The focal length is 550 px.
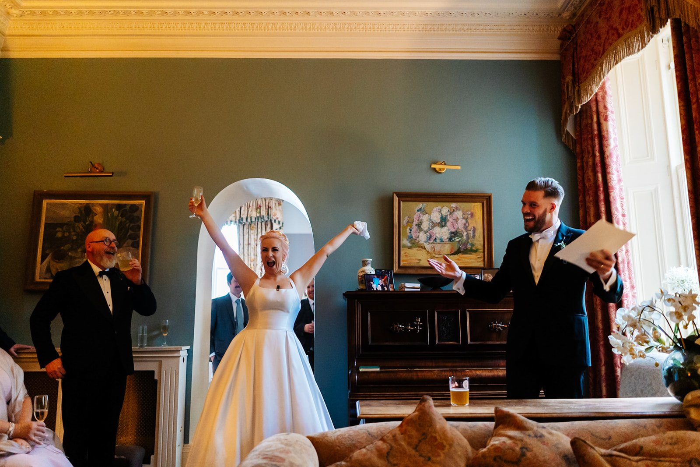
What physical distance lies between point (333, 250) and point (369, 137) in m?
1.29

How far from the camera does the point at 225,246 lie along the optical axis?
11.6 feet

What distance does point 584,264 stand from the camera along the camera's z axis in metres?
2.54

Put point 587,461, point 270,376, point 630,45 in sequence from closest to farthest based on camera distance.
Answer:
point 587,461
point 270,376
point 630,45

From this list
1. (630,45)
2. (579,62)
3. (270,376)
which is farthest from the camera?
(579,62)

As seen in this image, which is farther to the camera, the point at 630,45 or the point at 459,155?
the point at 459,155

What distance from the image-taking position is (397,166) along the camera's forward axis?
4.69m

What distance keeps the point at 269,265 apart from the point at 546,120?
2.78 m

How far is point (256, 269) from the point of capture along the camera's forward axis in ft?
27.7

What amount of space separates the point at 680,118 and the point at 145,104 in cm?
400

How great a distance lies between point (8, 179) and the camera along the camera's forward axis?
4602 mm

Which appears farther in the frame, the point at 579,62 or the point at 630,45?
the point at 579,62

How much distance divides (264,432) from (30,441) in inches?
45.6

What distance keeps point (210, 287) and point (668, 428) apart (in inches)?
147

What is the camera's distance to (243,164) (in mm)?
4672

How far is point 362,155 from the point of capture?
4699mm

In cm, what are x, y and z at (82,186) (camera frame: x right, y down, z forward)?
(-222, -39, 460)

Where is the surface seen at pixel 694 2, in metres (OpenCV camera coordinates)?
(1.91, -1.28, 3.08)

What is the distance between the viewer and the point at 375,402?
2.33 meters

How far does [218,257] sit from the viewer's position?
8500 mm

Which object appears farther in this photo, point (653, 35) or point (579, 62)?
point (579, 62)

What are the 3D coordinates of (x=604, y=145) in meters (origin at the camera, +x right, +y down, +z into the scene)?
(1.97, -0.68, 4.28)

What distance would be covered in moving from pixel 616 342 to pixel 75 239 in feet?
13.1
